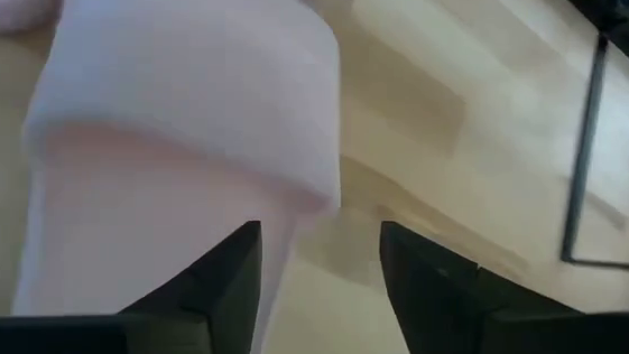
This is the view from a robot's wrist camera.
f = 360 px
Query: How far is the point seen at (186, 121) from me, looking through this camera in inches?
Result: That's 5.6 inches.
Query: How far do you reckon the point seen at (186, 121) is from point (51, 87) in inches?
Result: Somewhere around 1.9 inches.
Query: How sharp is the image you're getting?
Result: It's rather soft and blurry, with few crisp details.
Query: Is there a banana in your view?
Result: No, I don't see a banana.
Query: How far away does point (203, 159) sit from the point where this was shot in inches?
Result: Roughly 5.9 inches.
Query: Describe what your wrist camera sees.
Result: A pale pinkish-white cloth, apparently folded, lies on a light wooden surface on the left. On the right there is a thin black bar or frame, and two black gripper fingers reach in from the bottom edge.
